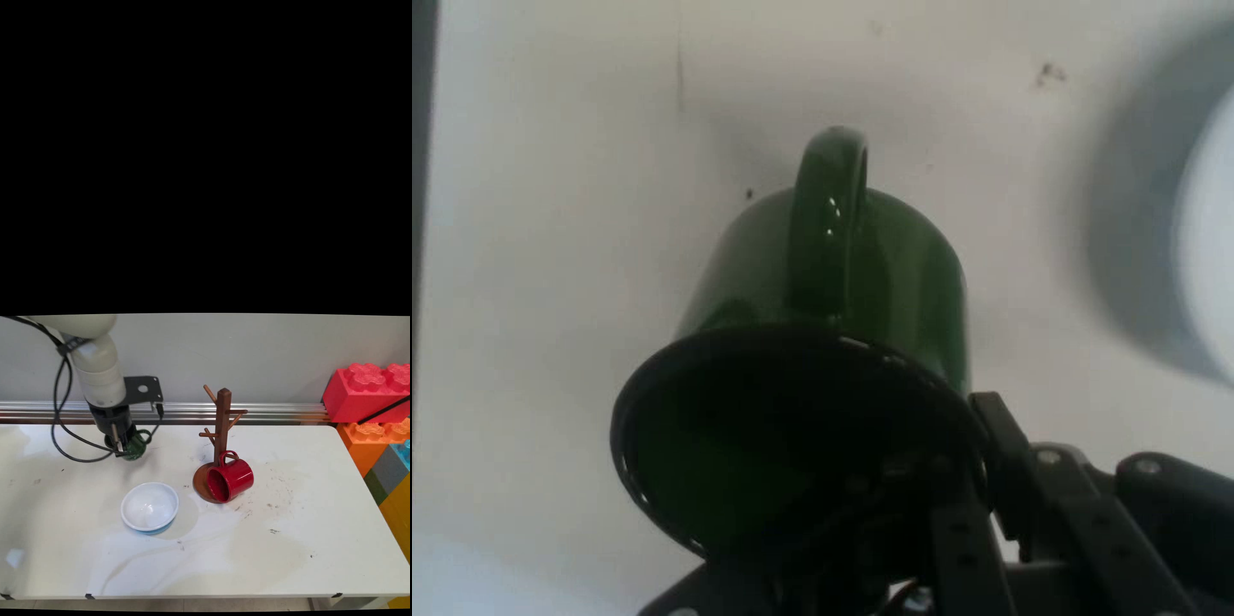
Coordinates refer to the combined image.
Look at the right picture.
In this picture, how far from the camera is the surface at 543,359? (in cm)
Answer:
The surface at 543,359 is at a depth of 39.5 centimetres.
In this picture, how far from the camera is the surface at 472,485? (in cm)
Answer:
The surface at 472,485 is at a depth of 43.7 centimetres.
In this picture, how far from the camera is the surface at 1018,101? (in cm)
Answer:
The surface at 1018,101 is at a depth of 29.5 centimetres.
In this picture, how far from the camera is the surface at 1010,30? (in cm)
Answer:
The surface at 1010,30 is at a depth of 28.8 centimetres.
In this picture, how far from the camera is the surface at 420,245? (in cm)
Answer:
The surface at 420,245 is at a depth of 39.1 centimetres.
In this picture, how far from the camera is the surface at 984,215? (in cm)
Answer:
The surface at 984,215 is at a depth of 31.2 centimetres.
